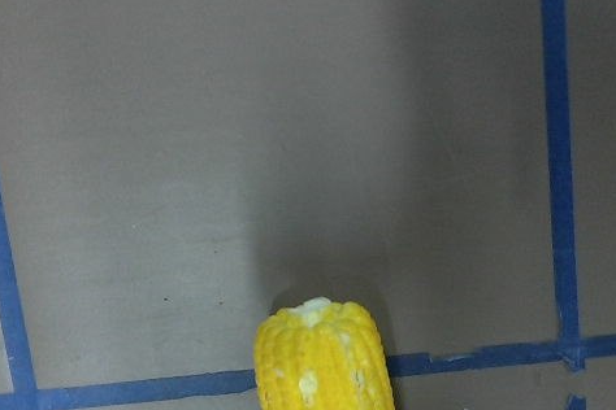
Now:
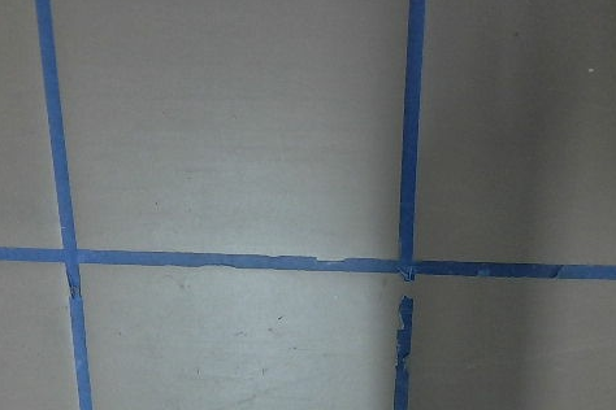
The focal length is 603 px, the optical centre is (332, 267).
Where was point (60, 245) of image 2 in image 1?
[8, 388]
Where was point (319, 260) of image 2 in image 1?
[433, 356]
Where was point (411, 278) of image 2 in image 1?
[580, 366]
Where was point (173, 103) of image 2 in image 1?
[181, 135]
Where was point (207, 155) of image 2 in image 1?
[242, 211]
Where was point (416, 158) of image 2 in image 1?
[573, 180]
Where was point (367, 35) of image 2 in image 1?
out of view
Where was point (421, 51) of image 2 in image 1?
[567, 14]
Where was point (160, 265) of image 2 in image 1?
[178, 398]
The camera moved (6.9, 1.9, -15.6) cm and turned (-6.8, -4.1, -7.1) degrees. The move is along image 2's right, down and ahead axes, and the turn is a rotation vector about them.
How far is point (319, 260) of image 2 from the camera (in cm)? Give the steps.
Match in image 1: (433, 356)
Lens distortion: small
Without the rotation = (433, 356) rotated by (6.8, 4.1, 7.1) degrees = (469, 299)
Disparity in x = 469 − 319 = 150 px
Pixels from centre = 469 − 332 = 137 px
Depth = (focal length × move right − pixels from centre × move ahead) / disparity = (603 × 6.9 − 137 × (-15.6)) / 150 = (4160.7 − (-2137.2)) / 150 = 6297.9 / 150 = 42.0 cm
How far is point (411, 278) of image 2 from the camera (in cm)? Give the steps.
Match in image 1: (580, 366)
Lens distortion: small
Without the rotation = (580, 366) rotated by (6.8, 4.1, 7.1) degrees = (618, 329)
Disparity in x = 618 − 411 = 207 px
Pixels from centre = 618 − 332 = 286 px
Depth = (focal length × move right − pixels from centre × move ahead) / disparity = (603 × 6.9 − 286 × (-15.6)) / 207 = (4160.7 − (-4461.6)) / 207 = 8622.3 / 207 = 41.7 cm
